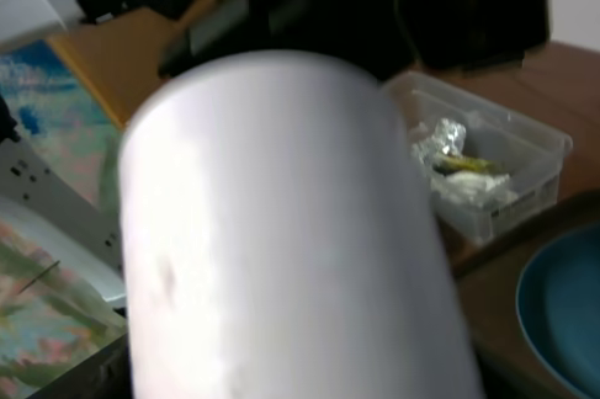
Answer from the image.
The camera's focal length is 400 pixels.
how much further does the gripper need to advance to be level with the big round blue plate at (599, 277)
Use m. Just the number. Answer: 0.268
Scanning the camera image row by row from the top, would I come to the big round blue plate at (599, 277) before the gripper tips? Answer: yes
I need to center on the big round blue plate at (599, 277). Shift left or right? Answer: right
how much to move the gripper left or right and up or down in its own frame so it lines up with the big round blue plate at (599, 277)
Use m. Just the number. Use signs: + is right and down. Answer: [0.314, 0.146]
